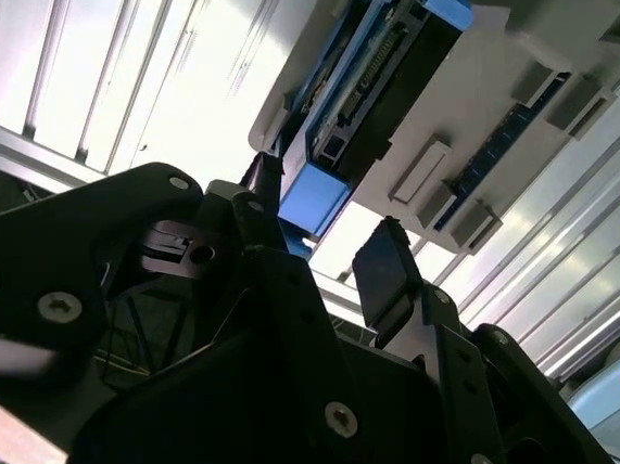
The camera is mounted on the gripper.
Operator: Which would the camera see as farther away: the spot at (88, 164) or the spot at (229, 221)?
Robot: The spot at (88, 164).
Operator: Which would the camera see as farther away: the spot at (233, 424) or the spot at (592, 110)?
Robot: The spot at (592, 110).
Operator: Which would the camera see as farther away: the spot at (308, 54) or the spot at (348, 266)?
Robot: The spot at (348, 266).
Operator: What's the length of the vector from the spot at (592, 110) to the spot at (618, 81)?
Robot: 0.047 m.
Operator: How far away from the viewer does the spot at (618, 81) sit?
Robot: 0.315 m.
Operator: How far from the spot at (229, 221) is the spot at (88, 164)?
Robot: 0.276 m.
